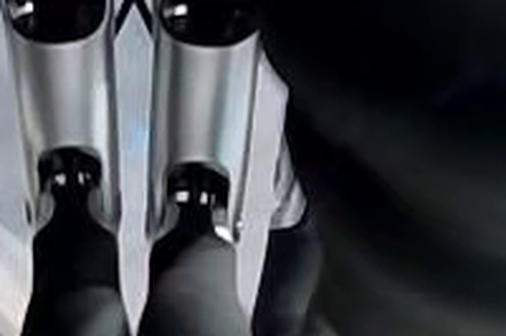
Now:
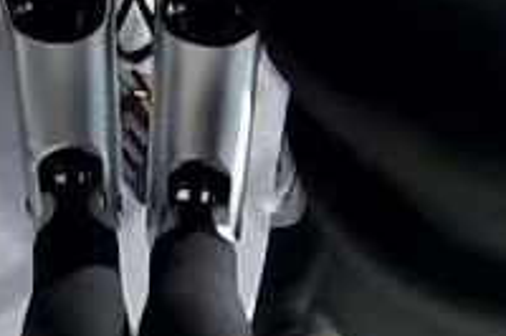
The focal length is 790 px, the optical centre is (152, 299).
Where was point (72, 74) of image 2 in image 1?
moved
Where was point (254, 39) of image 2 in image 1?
on the gripper
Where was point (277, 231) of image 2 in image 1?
on the gripper
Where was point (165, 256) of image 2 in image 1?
on the gripper
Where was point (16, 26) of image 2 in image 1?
on the gripper
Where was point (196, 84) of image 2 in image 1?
moved
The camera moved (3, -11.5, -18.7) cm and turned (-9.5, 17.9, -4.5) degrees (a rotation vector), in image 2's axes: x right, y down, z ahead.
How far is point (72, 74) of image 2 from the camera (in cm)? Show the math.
Match in image 1: it moved, so can't triangulate
Estimated depth ~ 14.0 cm
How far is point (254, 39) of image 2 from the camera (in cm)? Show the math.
Match in image 1: it moves with the camera, so can't triangulate
Estimated depth ~ 13.1 cm
